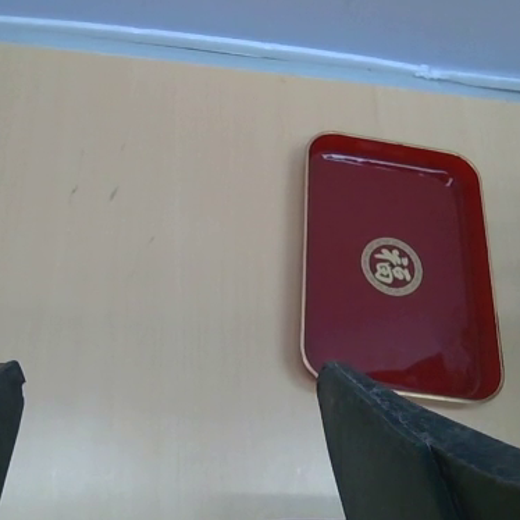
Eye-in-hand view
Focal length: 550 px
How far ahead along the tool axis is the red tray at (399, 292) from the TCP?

0.223 m

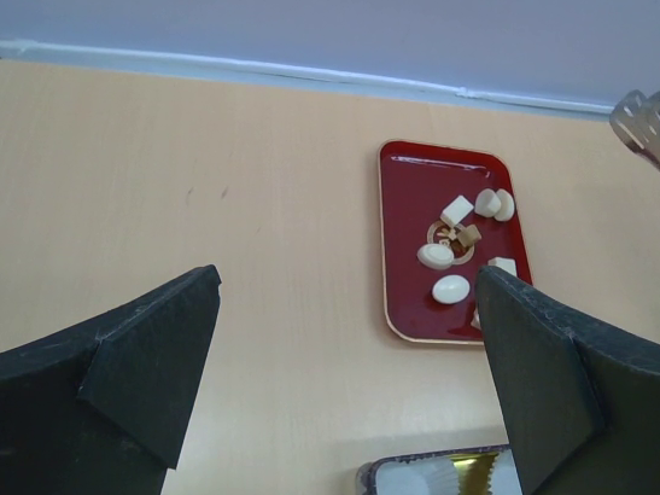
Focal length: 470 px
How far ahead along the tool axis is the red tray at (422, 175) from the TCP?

0.313 m

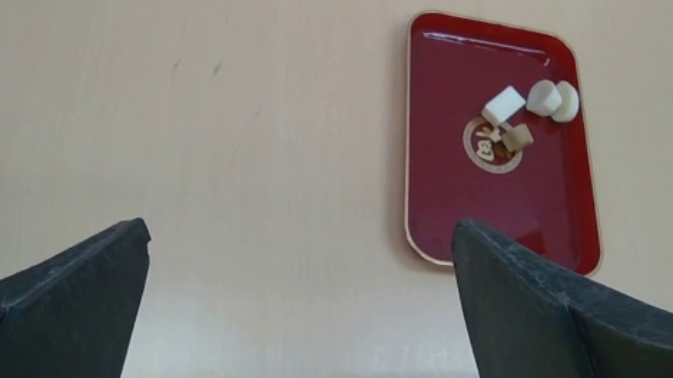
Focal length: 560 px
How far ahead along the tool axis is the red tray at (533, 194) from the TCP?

0.204 m

